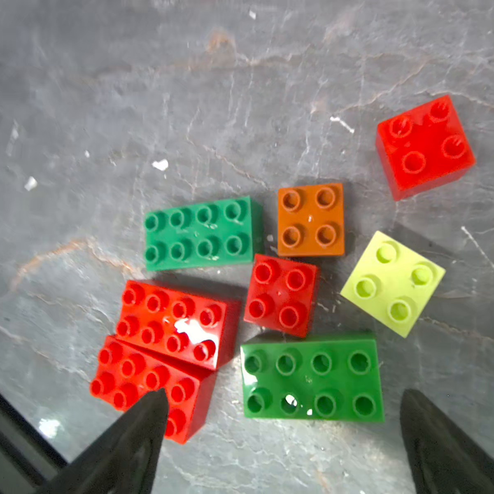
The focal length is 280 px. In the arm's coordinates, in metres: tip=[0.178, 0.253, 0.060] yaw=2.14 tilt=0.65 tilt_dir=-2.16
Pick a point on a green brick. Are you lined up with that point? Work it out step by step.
Green brick: at (312, 376)
Going straight down, the gripper lands at: (307, 377)
Error right in the image ≈ 0.003 m
Error up in the image ≈ 0.001 m
Image right, in the arm's axes = (cos(yaw), sin(yaw)) = (cos(2.14), sin(2.14)) = (-0.539, 0.842)
Image up, in the arm's axes = (-sin(yaw), cos(yaw)) = (-0.842, -0.539)
Move = error right × image right + error up × image up = 0.003 × (-0.539, 0.842) + 0.001 × (-0.842, -0.539) = (-0.002, 0.002) m
Goal = tip + move = (0.178, 0.253) + (-0.002, 0.002) = (0.176, 0.255) m
Length of the move = √((-0.002)² + 0.002²) = 0.003 m
Lined up (within 0.02 m)? 0.003 < 0.02, so yes
